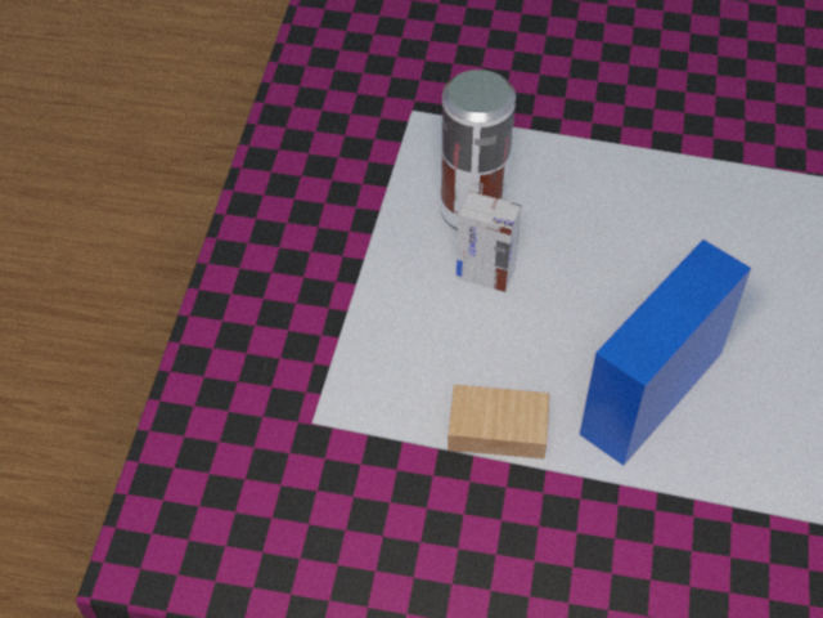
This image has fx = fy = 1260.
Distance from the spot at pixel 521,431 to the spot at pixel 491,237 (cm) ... 15
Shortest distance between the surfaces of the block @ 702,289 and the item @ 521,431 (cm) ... 2
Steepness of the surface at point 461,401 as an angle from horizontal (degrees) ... 0
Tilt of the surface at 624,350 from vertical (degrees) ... 90
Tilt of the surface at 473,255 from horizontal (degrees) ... 90
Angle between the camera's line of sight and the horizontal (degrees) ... 54
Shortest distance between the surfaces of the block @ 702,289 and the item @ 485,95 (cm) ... 16
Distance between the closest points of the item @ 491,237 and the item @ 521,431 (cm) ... 10
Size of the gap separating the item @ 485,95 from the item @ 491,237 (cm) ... 2
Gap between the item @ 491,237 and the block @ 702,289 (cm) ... 12
